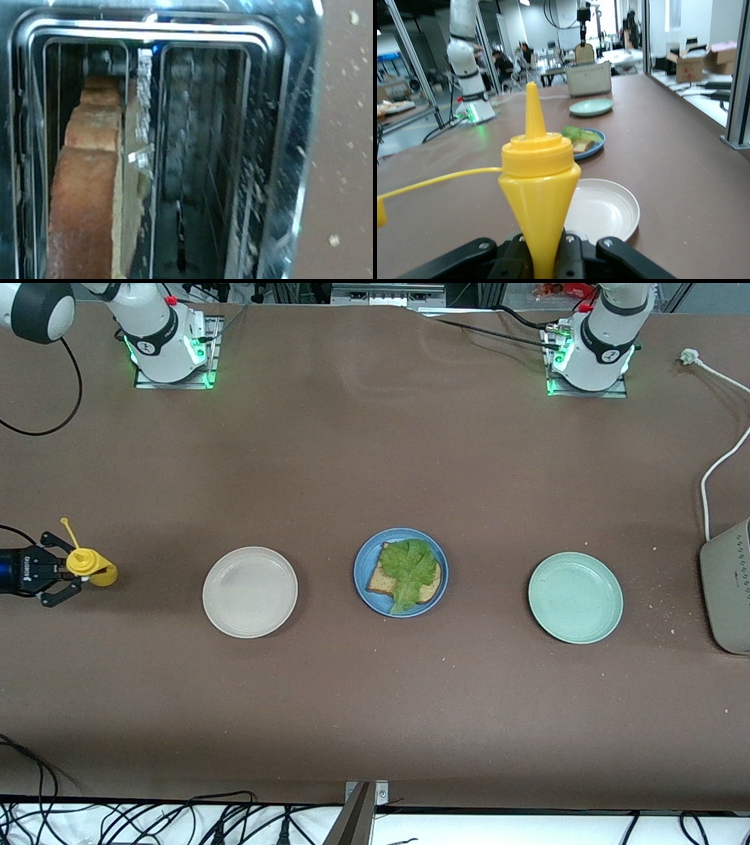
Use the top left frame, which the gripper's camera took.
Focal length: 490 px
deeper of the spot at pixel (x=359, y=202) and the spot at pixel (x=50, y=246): The spot at pixel (x=359, y=202).
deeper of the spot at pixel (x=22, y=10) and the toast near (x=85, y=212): The spot at pixel (x=22, y=10).
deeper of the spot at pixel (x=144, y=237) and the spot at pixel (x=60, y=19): The spot at pixel (x=144, y=237).
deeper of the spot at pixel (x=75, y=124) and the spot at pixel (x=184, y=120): The spot at pixel (x=184, y=120).
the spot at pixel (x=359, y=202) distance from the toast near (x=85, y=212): 0.339m.
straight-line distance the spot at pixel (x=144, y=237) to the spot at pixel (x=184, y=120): 0.061m.
